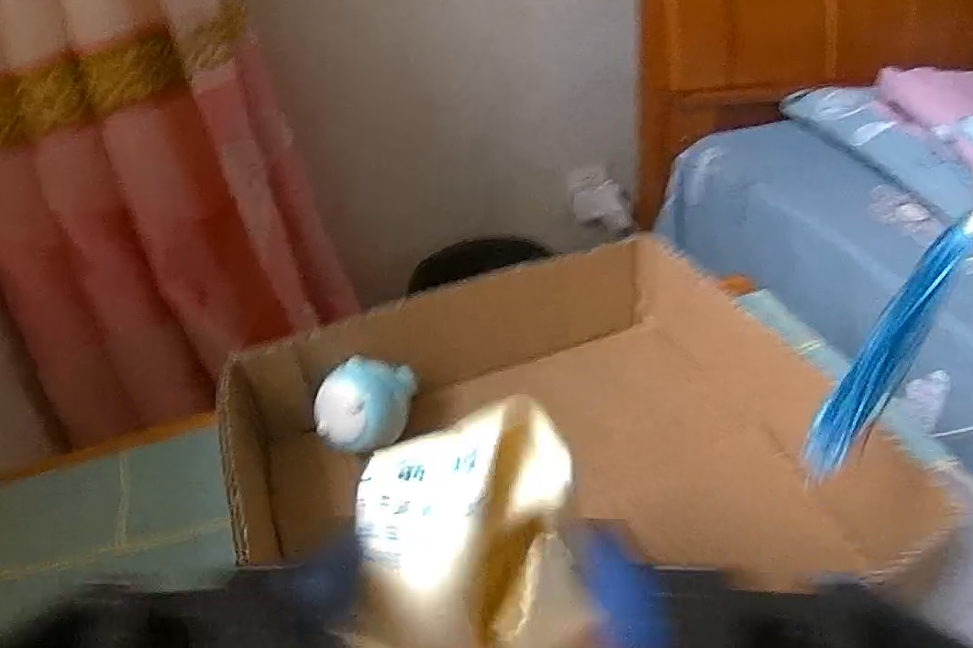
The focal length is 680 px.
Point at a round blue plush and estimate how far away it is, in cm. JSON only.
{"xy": [360, 407], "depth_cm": 32.9}
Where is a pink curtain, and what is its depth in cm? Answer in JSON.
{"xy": [116, 123], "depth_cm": 50.9}
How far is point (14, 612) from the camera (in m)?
0.291
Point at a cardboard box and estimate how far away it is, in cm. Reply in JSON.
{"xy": [721, 398], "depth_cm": 36.2}
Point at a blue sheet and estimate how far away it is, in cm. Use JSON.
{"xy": [785, 214], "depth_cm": 82.1}
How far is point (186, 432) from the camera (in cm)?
39.8
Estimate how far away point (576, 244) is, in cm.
128.7
